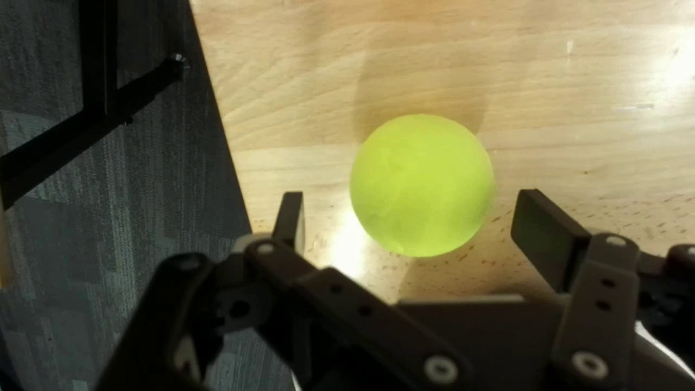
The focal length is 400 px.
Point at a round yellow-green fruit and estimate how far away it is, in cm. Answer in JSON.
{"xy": [422, 184], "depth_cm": 14.7}
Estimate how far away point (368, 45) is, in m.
0.17
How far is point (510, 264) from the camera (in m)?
0.22
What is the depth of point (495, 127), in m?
0.19
